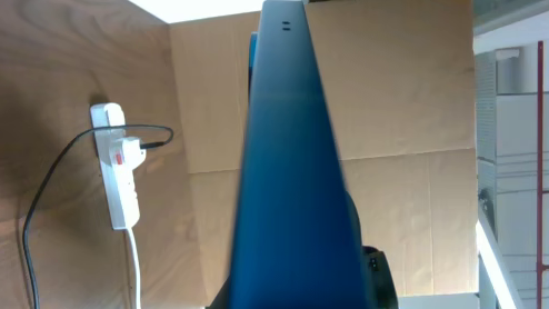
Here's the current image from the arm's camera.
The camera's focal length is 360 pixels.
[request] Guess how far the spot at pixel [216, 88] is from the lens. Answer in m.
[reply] 0.97 m, roughly.
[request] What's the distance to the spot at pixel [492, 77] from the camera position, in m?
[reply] 3.19 m, roughly.
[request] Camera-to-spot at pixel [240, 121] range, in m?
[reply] It's 0.98 m away.
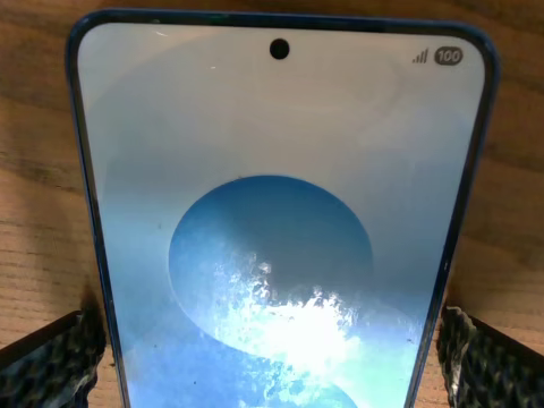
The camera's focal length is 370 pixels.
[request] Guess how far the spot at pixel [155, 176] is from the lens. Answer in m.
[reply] 0.07 m, roughly.
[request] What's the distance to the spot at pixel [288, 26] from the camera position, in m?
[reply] 0.06 m, roughly.
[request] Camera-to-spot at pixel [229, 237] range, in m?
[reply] It's 0.08 m away.
